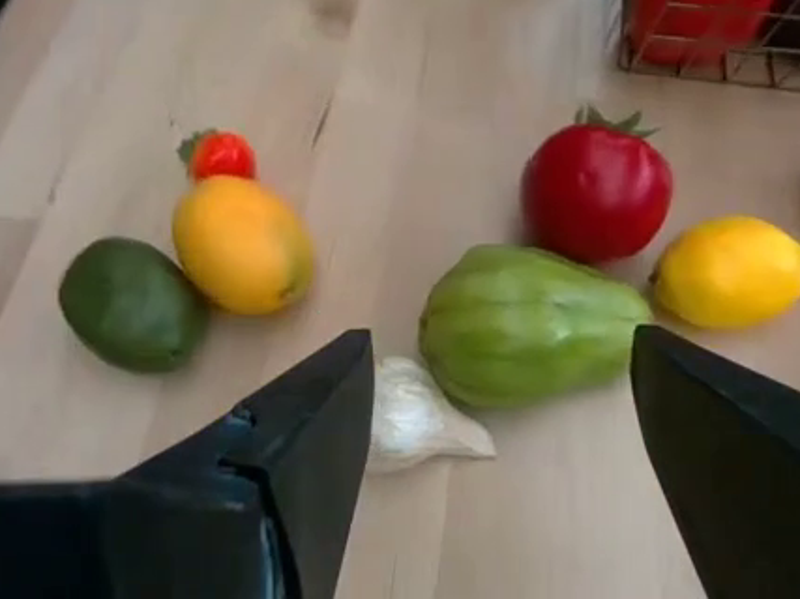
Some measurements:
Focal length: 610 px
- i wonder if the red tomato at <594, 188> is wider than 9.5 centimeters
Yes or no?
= no
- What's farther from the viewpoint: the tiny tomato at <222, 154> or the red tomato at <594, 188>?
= tiny tomato
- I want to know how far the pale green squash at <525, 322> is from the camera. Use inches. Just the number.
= 9.6
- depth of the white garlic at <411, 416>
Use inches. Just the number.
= 9.6
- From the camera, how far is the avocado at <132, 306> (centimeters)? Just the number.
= 26.0
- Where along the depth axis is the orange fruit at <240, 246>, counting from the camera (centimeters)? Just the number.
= 26.4
